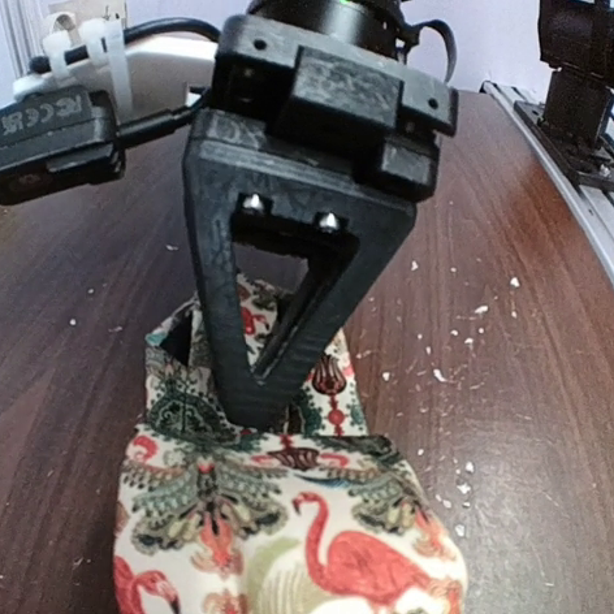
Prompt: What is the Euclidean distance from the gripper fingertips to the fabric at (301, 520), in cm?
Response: About 3.9cm.

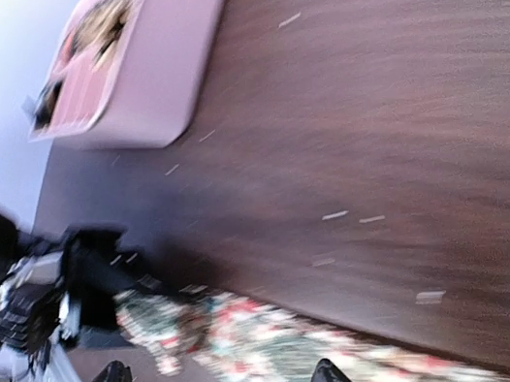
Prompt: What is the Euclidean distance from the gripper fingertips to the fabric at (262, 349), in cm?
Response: About 9.6cm.

